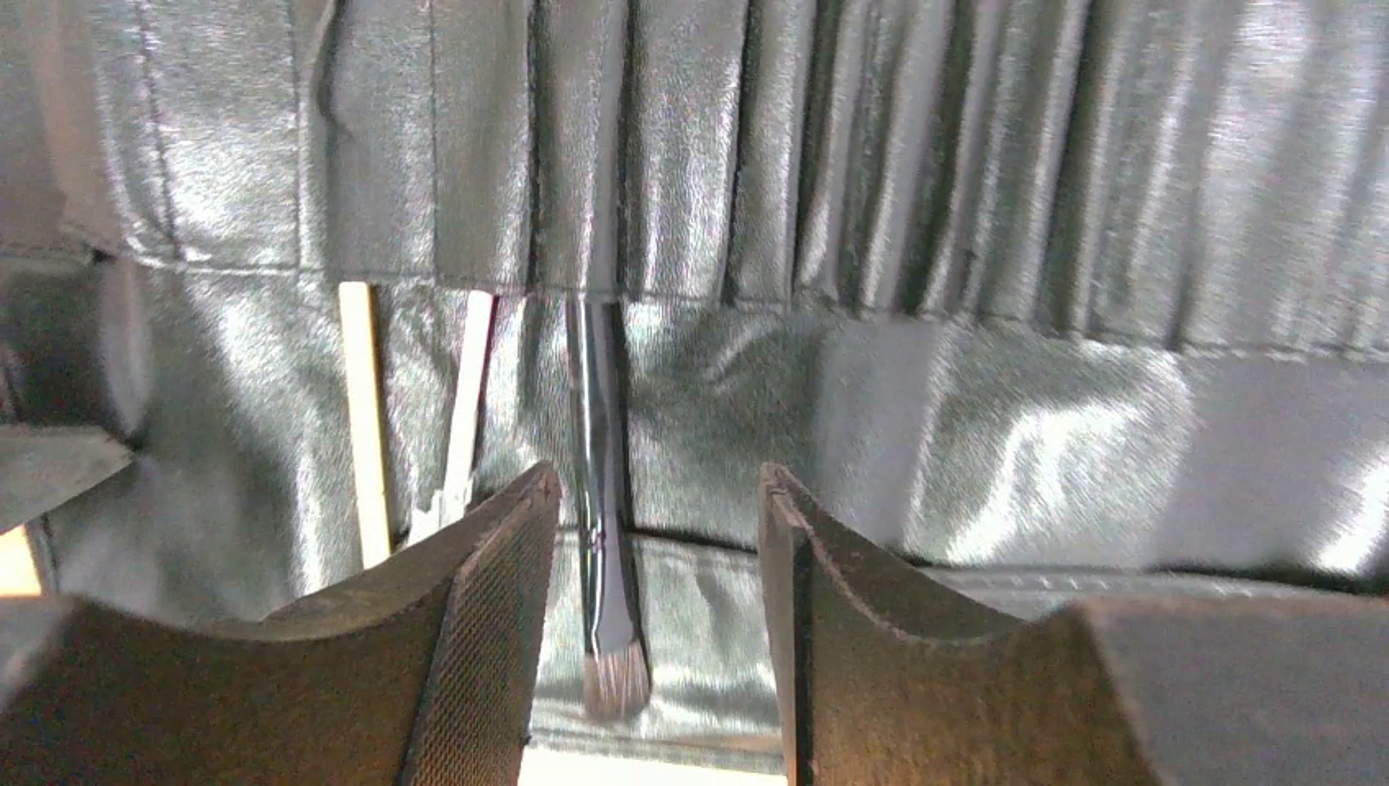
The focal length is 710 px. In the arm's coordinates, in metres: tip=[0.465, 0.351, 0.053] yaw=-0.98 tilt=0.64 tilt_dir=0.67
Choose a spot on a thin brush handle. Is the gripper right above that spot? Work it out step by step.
Thin brush handle: at (600, 441)
Going straight down, the gripper lands at: (671, 442)
Offset right in the image ≈ -0.018 m
Offset up in the image ≈ 0.000 m
Image right, in the arm's axes = (cos(yaw), sin(yaw)) = (cos(-0.98), sin(-0.98)) = (0.557, -0.830)
Image up, in the arm's axes = (-sin(yaw), cos(yaw)) = (0.830, 0.557)
Move = offset right × image right + offset up × image up = -0.018 × (0.557, -0.830) + 0.000 × (0.830, 0.557) = (-0.010, 0.015) m
Target = tip + move = (0.465, 0.351) + (-0.010, 0.015) = (0.455, 0.366) m
Length of the move = √((-0.010)² + 0.015²) = 0.018 m
Lined up (within 0.02 m)? 0.018 < 0.02, so yes
